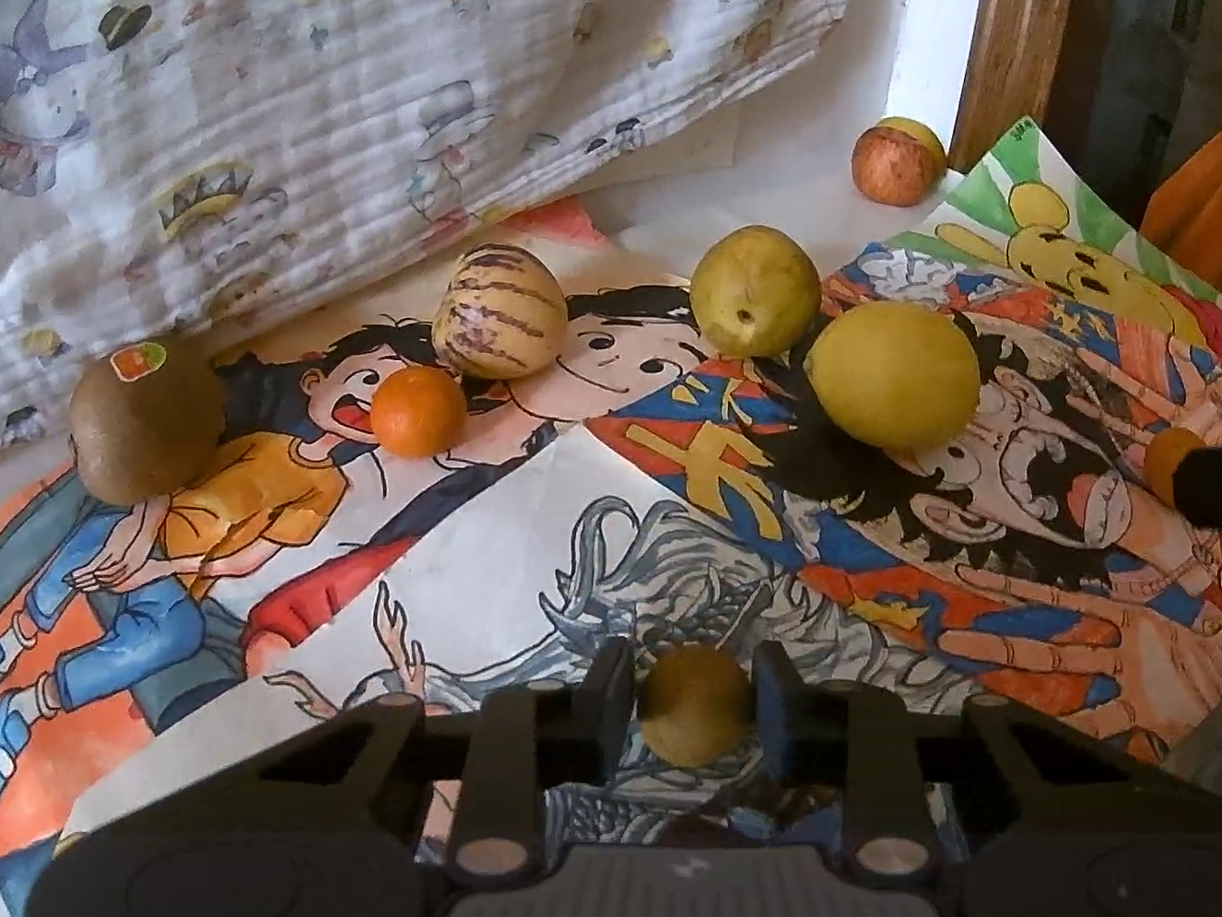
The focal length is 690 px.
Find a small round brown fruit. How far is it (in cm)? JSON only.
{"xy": [146, 412], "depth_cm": 17.2}
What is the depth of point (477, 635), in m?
0.172
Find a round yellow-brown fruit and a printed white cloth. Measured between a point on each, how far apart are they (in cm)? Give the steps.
Round yellow-brown fruit: pixel (894, 374), depth ~ 22.5 cm
Printed white cloth: pixel (238, 83), depth ~ 15.8 cm
Difference across the image ~ 23.9 cm
Depth difference = 22.5 - 15.8 = 6.7 cm
Total distance = sqrt(difference across the image**2 + depth difference**2) = sqrt(23.9**2 + 6.7**2) = 24.8 cm
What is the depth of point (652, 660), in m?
0.173
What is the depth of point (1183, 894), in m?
0.044
